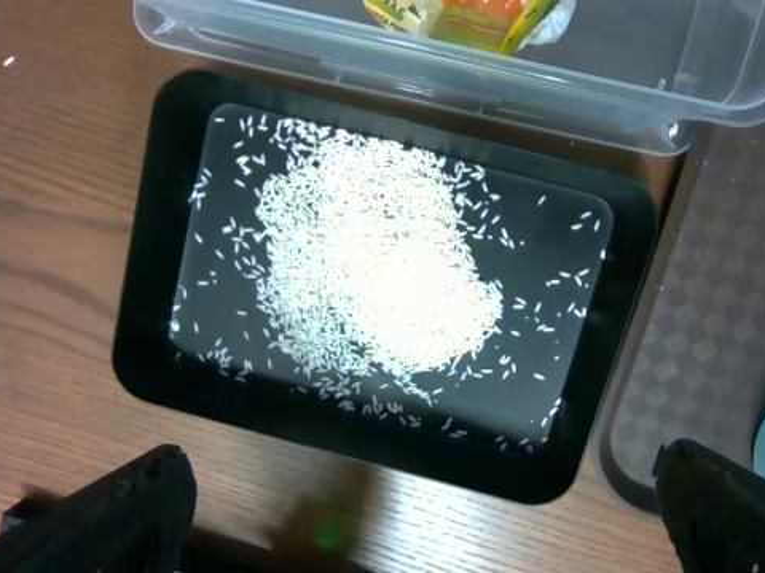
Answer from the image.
The along-axis distance from the fingertips to the black tray at 523,475 works out to 0.16 meters.
To point right at the black tray at 523,475, I need to shift 0.06 meters right and 0.17 meters down.
